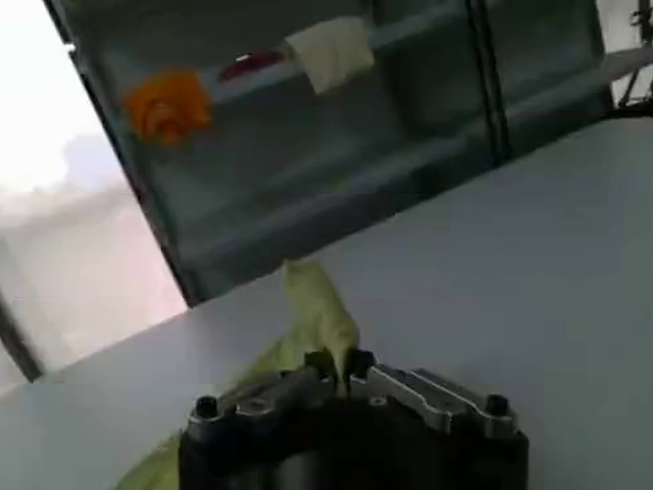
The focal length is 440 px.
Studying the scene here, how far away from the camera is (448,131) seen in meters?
1.477

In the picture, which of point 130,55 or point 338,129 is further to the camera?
point 338,129

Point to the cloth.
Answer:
(307,320)

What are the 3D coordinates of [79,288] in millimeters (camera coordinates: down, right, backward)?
(162, -927, -1604)

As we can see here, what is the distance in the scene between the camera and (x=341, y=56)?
115.8cm

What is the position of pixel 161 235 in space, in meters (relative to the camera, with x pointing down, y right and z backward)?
(-0.023, -0.377, -0.990)

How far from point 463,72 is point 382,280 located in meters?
1.354

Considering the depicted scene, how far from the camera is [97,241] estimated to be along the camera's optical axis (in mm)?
1582

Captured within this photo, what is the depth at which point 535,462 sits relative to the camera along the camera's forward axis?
245 mm

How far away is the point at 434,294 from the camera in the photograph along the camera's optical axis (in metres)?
0.443

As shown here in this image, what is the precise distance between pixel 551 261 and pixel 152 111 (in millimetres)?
918

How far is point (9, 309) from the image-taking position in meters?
1.547

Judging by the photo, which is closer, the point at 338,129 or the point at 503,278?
the point at 503,278

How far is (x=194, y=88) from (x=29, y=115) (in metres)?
0.773

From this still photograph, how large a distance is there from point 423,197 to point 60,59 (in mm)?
1358

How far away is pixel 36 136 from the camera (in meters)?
1.447

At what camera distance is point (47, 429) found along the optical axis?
44.2cm

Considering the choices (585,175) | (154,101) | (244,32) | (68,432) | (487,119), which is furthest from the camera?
(244,32)
